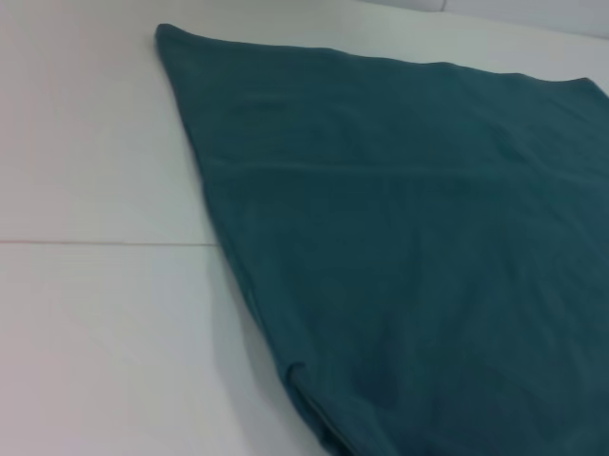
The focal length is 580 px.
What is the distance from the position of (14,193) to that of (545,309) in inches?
11.78

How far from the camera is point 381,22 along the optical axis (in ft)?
2.492

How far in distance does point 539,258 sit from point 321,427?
0.210 meters

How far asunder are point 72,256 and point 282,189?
0.451ft

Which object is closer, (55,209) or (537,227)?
(55,209)

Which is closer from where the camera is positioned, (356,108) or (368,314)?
(368,314)

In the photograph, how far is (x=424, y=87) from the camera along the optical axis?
0.575 m

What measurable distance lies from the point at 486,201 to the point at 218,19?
0.371 m

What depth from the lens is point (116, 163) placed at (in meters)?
0.361

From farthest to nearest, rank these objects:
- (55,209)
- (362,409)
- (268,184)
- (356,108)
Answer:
1. (356,108)
2. (268,184)
3. (55,209)
4. (362,409)

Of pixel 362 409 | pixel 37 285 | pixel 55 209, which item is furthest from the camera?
pixel 55 209

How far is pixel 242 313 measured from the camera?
27.9 cm

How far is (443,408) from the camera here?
24.6cm

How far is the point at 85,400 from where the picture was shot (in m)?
0.223

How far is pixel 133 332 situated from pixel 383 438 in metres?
0.115

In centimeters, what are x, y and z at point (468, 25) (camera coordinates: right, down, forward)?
(24.6, -30.0, 84.7)

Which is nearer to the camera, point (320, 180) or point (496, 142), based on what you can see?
point (320, 180)

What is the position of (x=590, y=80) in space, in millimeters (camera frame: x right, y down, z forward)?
(348, -181, 697)

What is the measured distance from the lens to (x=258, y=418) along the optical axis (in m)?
0.234

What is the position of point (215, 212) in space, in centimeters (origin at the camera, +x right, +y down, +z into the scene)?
(-4.8, -1.2, 33.7)

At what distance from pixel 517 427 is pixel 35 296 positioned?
218 mm

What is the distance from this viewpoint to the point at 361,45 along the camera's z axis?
26.24 inches

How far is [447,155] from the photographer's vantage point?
0.467 meters
